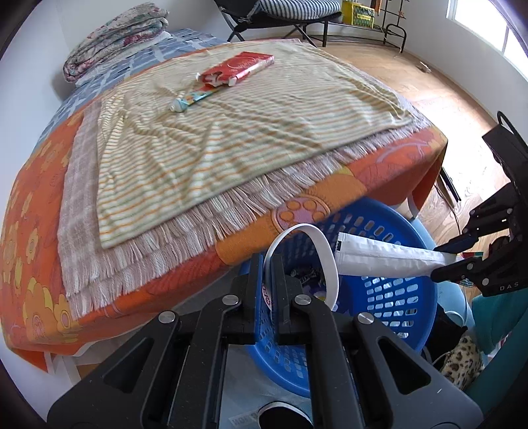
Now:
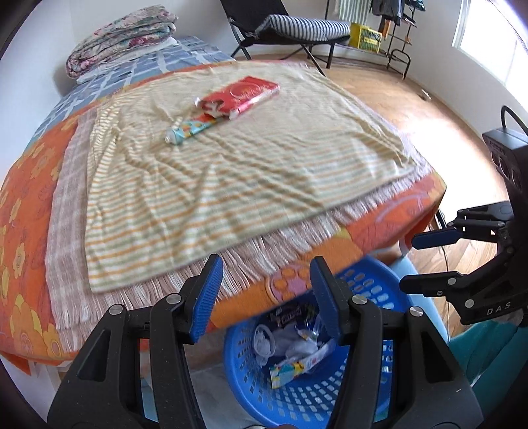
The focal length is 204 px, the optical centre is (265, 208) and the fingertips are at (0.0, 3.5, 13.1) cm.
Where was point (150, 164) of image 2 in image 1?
[158, 130]
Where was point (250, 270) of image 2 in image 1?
[256, 204]
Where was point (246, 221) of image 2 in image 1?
[250, 162]
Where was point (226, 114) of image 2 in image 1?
[225, 82]
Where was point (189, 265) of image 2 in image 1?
[197, 205]
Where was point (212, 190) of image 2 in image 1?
[217, 141]
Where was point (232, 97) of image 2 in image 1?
[230, 68]
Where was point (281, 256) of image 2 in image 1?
[285, 190]
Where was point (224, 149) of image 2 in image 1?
[226, 110]
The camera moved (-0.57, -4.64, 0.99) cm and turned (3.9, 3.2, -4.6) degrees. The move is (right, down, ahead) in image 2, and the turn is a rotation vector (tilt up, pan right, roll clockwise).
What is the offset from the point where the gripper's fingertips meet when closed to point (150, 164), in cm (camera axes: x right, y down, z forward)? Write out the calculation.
Match in image 1: (158, 130)
Lens distortion: too large to triangulate
Estimated depth ≈ 22.5 cm
Right of the camera ≈ -14.5 cm
Down from the camera ≈ -5.6 cm
From the fingertips = (right, down, depth) − fingertips = (-14.5, -5.6, 22.5) − (0.0, 3.5, 13.1) = (-14.5, -9.1, 9.4) cm
Between the fingers? no
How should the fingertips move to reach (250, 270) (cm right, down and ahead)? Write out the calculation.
Match in image 1: (256, 204)
Lens distortion: small
Corrected for the turn = (256, 204) rotated by (-3.9, -3.2, 4.6) degrees = (244, 217)
Parallax in y = 217 − 270 = -53 px
Pixels from centre = 217 − 208 = 9 px
Depth = (focal length × move down − pixels from centre × move ahead) ÷ parallax = (204 × (-4.64) − 9 × 0.99) ÷ (-53) = (-946.56 − 8.91) ÷ (-53) = -955.47 ÷ (-53) = 18.0 cm
Right of the camera = (x − centre x) × depth ÷ focal length = (250 − 265) × 18.0 ÷ 204 = -1.3 cm
Down from the camera = (y − centre y) × depth ÷ focal length = (270 − 208) × 18.0 ÷ 204 = 5.5 cm
From the fingertips = (right, down, depth) − fingertips = (-1.3, 5.5, 18.0) − (0.0, 3.5, 13.1) = (-1.3, 2.0, 4.9) cm
Between the fingers? no
